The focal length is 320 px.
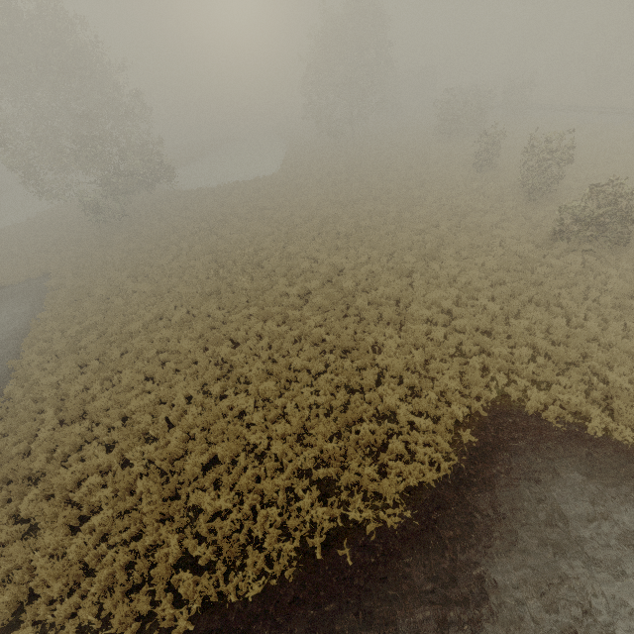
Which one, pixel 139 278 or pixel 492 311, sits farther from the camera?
pixel 139 278

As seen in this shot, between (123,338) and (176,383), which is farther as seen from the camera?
(123,338)

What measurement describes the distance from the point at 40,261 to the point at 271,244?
72.9 feet

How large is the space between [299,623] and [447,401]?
699 centimetres

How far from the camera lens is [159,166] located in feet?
106

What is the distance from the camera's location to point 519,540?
7.36 meters

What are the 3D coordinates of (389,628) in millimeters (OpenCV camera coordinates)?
(1519, 6500, 6613)

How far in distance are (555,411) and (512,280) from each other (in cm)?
620

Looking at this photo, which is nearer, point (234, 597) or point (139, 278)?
point (234, 597)

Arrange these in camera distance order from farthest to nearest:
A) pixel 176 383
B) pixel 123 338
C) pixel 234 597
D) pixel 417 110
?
pixel 417 110
pixel 123 338
pixel 176 383
pixel 234 597

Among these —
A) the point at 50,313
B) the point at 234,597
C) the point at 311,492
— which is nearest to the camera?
the point at 234,597

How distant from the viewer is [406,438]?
954 centimetres

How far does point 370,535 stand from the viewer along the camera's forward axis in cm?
790

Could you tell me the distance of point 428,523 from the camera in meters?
7.89

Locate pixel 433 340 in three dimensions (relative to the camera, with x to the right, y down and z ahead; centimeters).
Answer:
(463, 93, 1261)

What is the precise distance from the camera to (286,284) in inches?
682

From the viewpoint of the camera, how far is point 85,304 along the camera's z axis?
19344 mm

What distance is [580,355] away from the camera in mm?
10250

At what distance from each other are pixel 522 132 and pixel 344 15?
25.0 metres
